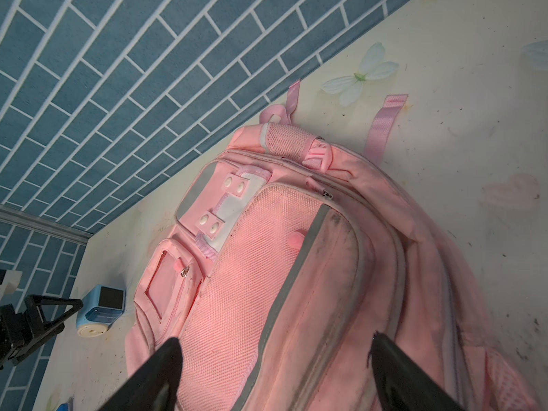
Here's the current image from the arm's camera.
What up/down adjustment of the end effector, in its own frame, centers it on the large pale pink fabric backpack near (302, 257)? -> Down 0.027 m
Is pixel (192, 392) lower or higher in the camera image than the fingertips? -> Lower
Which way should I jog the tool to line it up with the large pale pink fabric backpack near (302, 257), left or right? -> Right
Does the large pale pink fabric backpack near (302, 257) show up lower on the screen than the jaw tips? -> No
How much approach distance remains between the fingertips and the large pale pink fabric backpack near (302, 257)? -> 0.092 m
